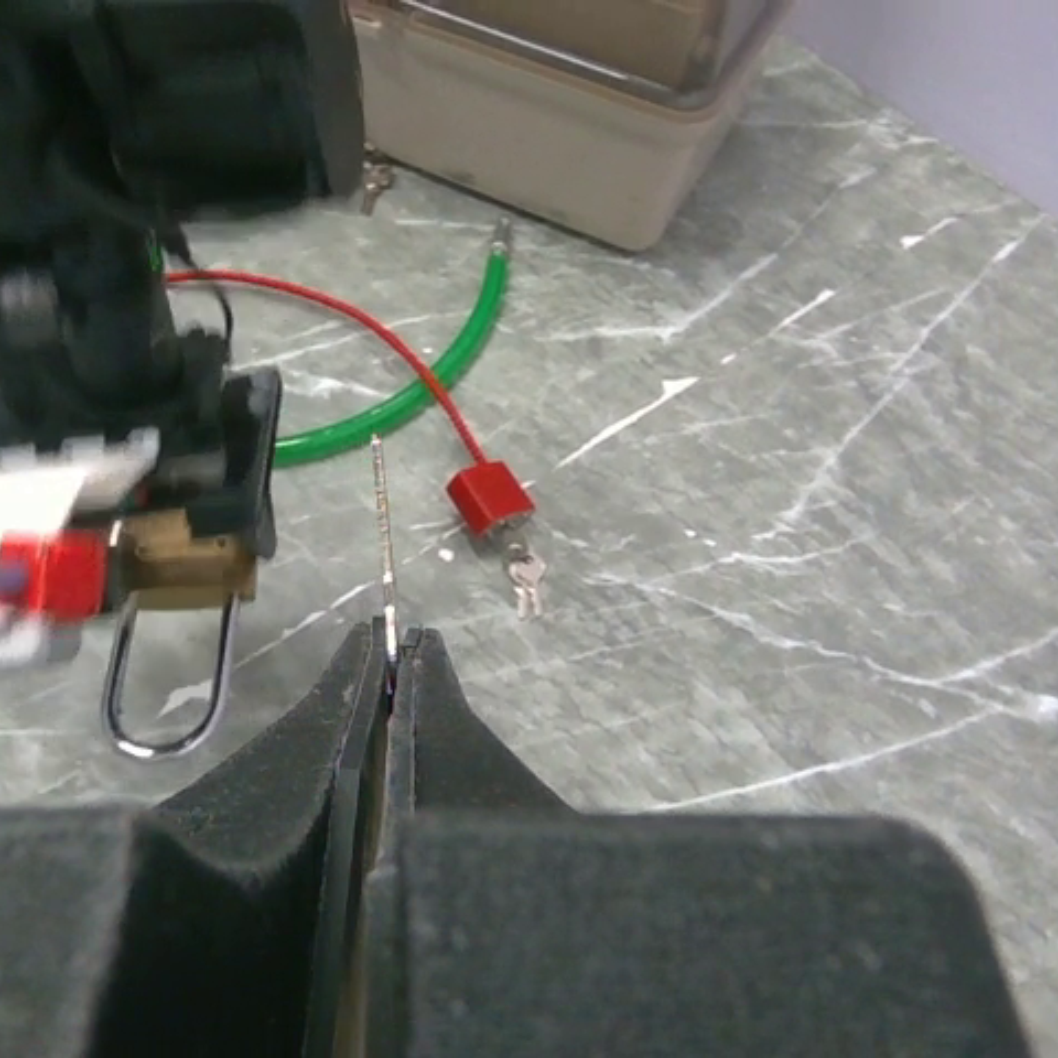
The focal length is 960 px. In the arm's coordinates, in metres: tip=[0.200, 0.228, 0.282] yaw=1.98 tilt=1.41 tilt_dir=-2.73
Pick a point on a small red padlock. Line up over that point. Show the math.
Small red padlock: pixel (488, 497)
Going straight down, the gripper lands at: (419, 925)
Gap right in the image ≈ 0.031 m
Gap up in the image ≈ 0.186 m
Image right, in the arm's axes = (cos(yaw), sin(yaw)) = (cos(1.98), sin(1.98)) = (-0.398, 0.917)
Image up, in the arm's axes = (-sin(yaw), cos(yaw)) = (-0.917, -0.398)
Move = gap right × image right + gap up × image up = 0.031 × (-0.398, 0.917) + 0.186 × (-0.917, -0.398) = (-0.183, -0.046) m
New position = tip + move = (0.200, 0.228) + (-0.183, -0.046) = (0.017, 0.182) m
Length of the move = √((-0.183)² + (-0.046)²) = 0.189 m
Lined up before moving (within 0.02 m)? 0.189 ≥ 0.02, so no
